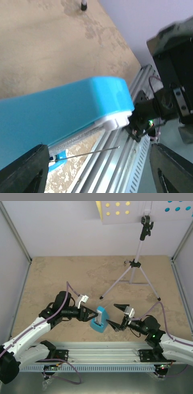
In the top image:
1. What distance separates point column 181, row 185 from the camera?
6.1 cm or so.
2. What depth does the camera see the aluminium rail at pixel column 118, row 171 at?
The depth is 35.7 cm.
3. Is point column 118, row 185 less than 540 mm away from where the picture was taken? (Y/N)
Y.
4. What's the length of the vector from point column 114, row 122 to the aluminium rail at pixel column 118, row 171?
It comes to 30.6 cm.
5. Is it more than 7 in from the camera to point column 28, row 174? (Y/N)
N.
